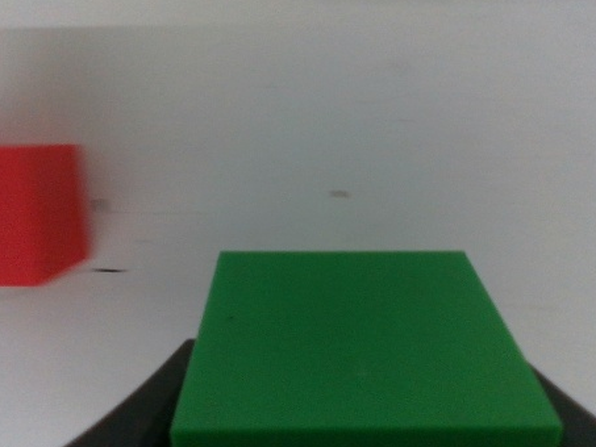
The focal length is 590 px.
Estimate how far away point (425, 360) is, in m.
0.103
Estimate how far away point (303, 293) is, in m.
0.116
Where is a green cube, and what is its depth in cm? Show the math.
Pixel: (358, 368)
Opposite edges: (191, 358), (522, 358)
Apparent size = 522 − 191 = 331 px
Actual size ≈ 5.8 cm
Depth = focal length × actual size / apparent size = 590 × 5.8 / 331 = 10.3 cm
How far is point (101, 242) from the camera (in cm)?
25.6
